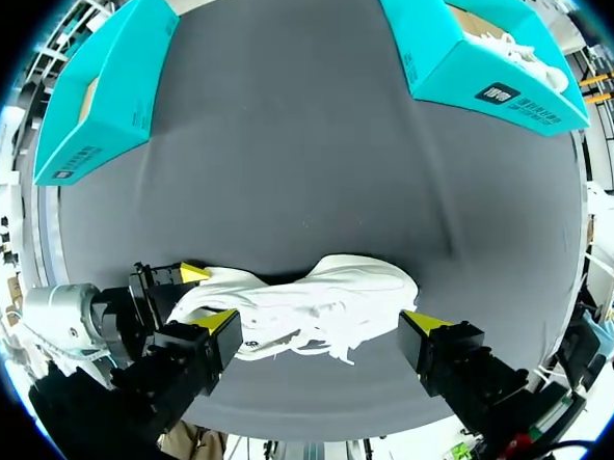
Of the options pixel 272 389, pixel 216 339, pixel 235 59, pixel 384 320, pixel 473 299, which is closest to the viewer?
pixel 216 339

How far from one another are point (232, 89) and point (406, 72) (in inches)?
9.57

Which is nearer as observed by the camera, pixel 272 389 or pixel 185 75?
pixel 185 75

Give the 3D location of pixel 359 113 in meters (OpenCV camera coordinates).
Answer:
(0.065, -0.147, 0.242)

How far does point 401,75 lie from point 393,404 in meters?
0.56

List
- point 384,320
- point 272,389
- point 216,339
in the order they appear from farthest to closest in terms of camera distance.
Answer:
1. point 272,389
2. point 384,320
3. point 216,339

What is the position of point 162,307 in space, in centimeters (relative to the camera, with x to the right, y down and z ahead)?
(-24.1, 12.6, 28.7)

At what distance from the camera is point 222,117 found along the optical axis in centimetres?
25.3

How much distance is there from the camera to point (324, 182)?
0.26 m

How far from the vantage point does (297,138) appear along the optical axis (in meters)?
0.25

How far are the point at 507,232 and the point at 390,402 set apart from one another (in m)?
0.37

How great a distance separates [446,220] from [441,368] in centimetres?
24.6

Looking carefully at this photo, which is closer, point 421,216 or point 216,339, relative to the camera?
point 216,339

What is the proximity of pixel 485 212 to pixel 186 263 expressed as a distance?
0.45 metres

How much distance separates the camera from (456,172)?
24.1 centimetres

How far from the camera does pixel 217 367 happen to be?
0.245ft

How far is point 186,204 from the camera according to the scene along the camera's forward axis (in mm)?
271

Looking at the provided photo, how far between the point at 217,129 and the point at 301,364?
1.190 ft

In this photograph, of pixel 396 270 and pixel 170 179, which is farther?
pixel 170 179

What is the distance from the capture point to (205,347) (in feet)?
0.22

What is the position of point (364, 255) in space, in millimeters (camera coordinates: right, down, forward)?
(71, 32, 264)

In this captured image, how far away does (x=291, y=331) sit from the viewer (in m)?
0.20

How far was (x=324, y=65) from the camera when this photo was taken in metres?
0.23
